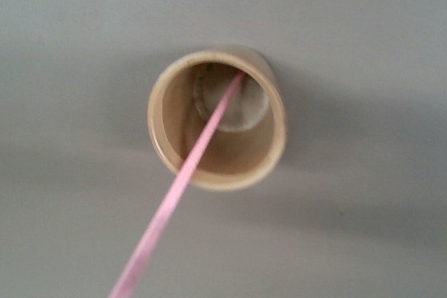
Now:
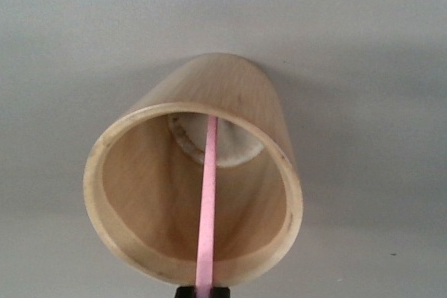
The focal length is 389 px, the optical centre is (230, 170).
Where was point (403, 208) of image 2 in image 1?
[350, 175]
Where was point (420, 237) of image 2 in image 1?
[362, 201]
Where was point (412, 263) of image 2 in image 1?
[356, 223]
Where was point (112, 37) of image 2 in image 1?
[137, 19]
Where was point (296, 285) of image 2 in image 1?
[262, 235]
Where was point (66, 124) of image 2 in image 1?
[93, 83]
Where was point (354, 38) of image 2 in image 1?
[317, 36]
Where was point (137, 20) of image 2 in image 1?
[157, 8]
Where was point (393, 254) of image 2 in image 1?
[341, 214]
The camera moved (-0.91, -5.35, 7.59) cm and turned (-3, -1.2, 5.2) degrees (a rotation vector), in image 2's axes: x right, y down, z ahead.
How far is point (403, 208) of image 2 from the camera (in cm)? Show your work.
In image 1: (350, 175)
Lens distortion: small
Without the rotation = (350, 175) rotated by (3, 1.2, -5.2) degrees = (358, 143)
Shift in y = 143 - 208 = -65 px
Pixels from centre = 143 - 170 = -27 px
Depth = (focal length * move down - pixels from centre * move ahead) / shift = (389 * (-5.35) - (-27) * 7.59) / (-65) = (-2081.15 - (-204.93)) / (-65) = -1876.22 / (-65) = 28.9 cm
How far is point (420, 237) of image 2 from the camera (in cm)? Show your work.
In image 1: (362, 201)
Lens distortion: small
Without the rotation = (362, 201) rotated by (3, 1.2, -5.2) degrees = (372, 168)
Shift in y = 168 - 237 = -69 px
Pixels from centre = 168 - 170 = -2 px
Depth = (focal length * move down - pixels from centre * move ahead) / shift = (389 * (-5.35) - (-2) * 7.59) / (-69) = (-2081.15 - (-15.18)) / (-69) = -2065.97 / (-69) = 29.9 cm
